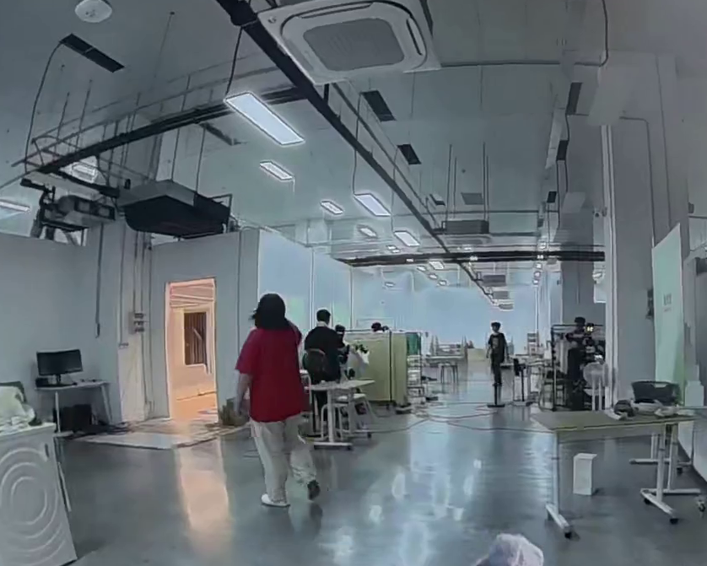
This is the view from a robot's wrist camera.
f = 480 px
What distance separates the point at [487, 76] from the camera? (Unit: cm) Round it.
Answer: Approximately 643 cm.
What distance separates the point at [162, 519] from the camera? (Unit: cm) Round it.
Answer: Approximately 335 cm.
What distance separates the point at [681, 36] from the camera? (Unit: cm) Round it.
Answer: Approximately 455 cm.
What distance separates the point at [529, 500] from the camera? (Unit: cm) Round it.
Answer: Approximately 318 cm.
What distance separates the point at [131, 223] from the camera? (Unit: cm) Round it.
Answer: Approximately 725 cm.
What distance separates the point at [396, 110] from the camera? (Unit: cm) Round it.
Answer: Approximately 760 cm.
